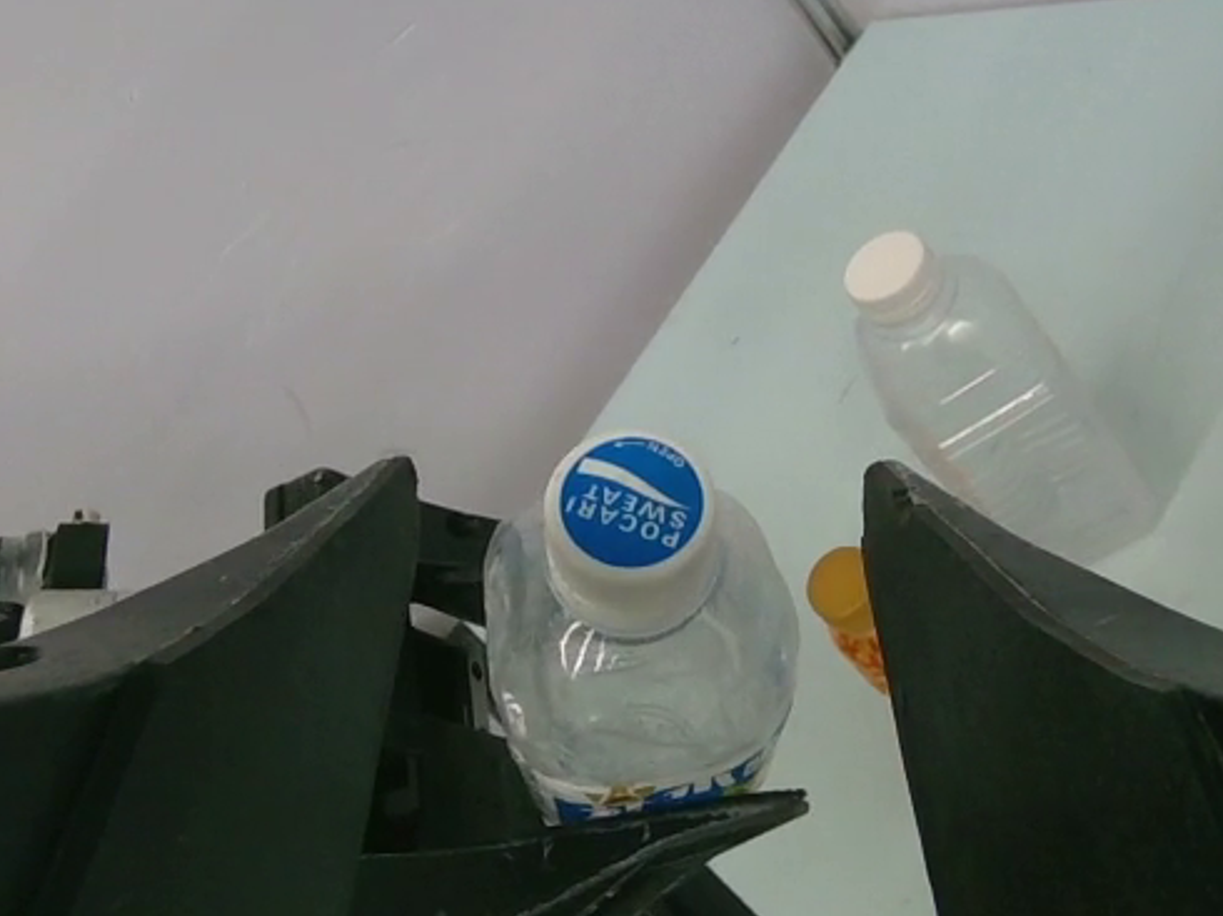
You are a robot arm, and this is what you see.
Question: Looking at this image, is the white-capped bottle narrow enough for a gripper whose fingers open to 1.3 inches?
A. Yes
B. No
Answer: B

Question: Relative to the blue cap at (630, 500), tell me if the white-capped bottle is right or left in the image.
A. right
B. left
Answer: A

Question: To be at the white-capped bottle, must the blue cap at (630, 500) go farther from the camera or closer to it?
A. farther
B. closer
Answer: A

